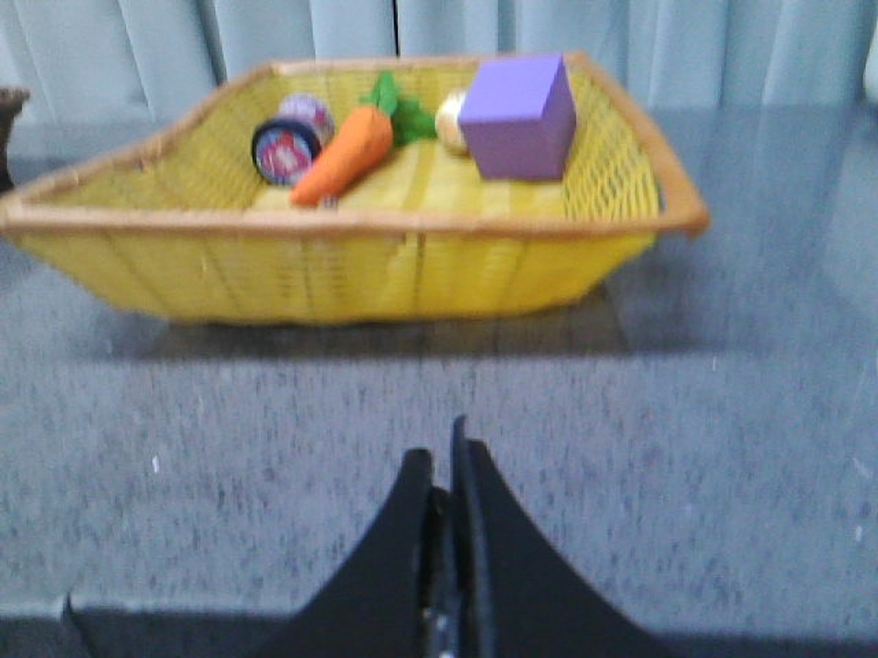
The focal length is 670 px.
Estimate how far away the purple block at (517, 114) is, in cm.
45.0
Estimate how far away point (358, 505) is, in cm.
22.1
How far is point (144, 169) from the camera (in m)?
0.395
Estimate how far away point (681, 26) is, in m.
0.675
